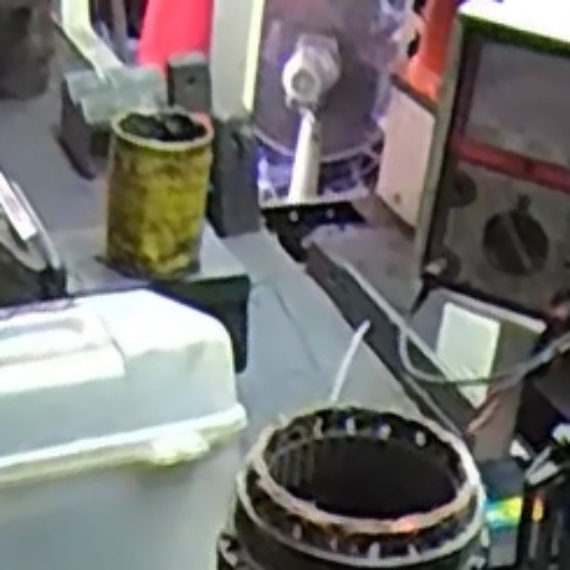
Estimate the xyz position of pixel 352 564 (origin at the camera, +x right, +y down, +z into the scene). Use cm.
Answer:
(3.2, 13.4, 66.6)

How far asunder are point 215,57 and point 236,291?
0.655 metres

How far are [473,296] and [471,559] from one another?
21.9cm

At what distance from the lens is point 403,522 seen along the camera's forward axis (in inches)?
26.26

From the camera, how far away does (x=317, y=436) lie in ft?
2.466

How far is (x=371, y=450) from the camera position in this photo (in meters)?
0.759

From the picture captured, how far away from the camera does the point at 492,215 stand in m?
0.842

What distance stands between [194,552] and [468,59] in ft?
1.180

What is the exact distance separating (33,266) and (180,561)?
10.29 inches

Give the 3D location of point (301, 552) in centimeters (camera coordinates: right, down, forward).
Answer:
(0.8, 13.1, 67.8)

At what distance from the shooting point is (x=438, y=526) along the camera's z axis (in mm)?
677

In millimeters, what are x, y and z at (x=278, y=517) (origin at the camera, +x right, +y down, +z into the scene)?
(-3, 114, 680)

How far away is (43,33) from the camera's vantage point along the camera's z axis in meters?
1.665

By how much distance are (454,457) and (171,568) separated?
0.256m

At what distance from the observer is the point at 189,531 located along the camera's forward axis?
35.72 inches

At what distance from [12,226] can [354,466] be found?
411 mm

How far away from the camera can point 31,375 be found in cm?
86.6

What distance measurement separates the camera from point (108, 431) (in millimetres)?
873
